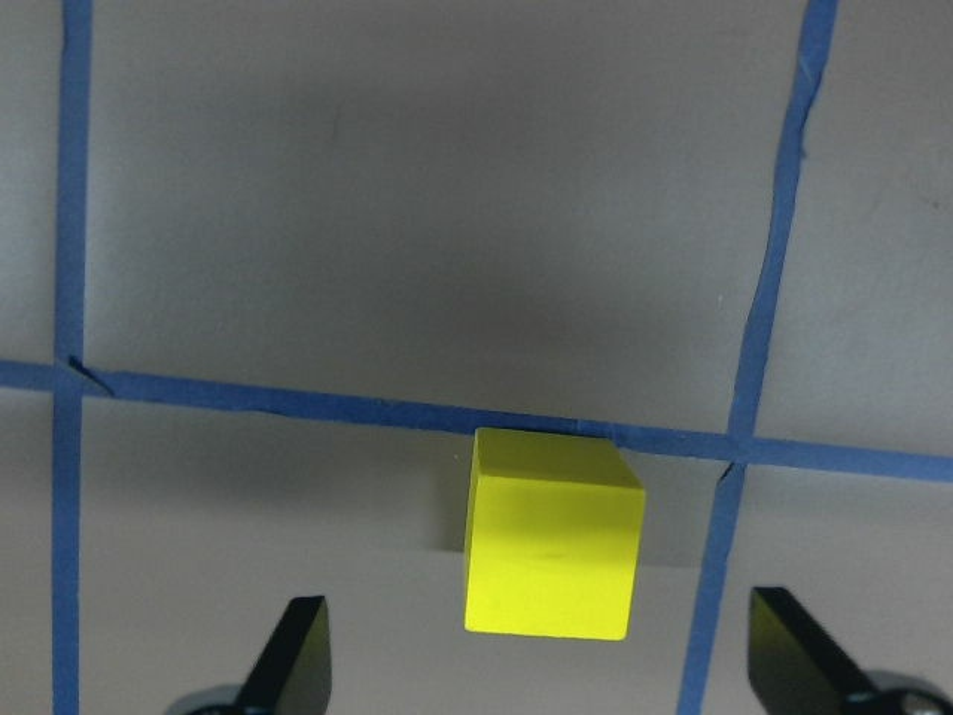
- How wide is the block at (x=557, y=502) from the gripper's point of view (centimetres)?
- 5.1 cm
